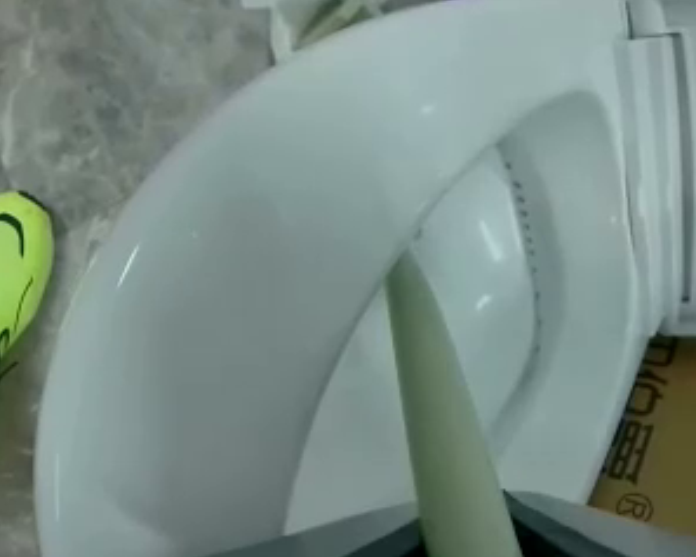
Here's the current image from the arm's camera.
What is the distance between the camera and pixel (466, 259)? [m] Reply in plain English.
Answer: The depth of pixel (466, 259) is 0.396 metres.
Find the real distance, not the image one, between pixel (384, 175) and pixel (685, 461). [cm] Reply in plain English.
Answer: The vector from pixel (384, 175) to pixel (685, 461) has a length of 39.2 centimetres.
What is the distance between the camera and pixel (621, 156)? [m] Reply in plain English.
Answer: From the viewpoint of this photo, pixel (621, 156) is 0.230 metres away.
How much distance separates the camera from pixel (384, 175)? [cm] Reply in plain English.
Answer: The z-distance from the camera to pixel (384, 175) is 9.0 centimetres.
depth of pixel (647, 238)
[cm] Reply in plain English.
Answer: Pixel (647, 238) appears at a camera distance of 25.2 centimetres.
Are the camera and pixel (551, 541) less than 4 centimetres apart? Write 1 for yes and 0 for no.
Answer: 0
